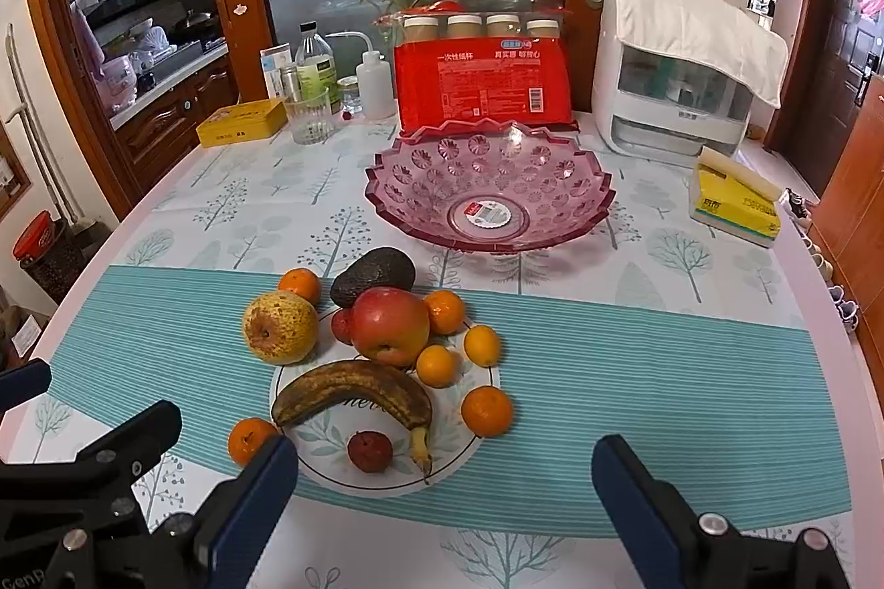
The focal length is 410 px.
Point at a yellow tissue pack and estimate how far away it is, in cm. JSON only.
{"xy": [737, 206], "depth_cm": 42.6}
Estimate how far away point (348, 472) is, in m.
0.300
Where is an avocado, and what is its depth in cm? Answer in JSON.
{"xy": [373, 276], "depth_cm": 36.0}
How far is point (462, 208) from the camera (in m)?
0.490
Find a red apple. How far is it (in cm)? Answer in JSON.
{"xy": [389, 327], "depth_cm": 32.1}
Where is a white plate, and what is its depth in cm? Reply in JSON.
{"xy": [321, 454], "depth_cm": 31.0}
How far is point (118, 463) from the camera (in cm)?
8.9
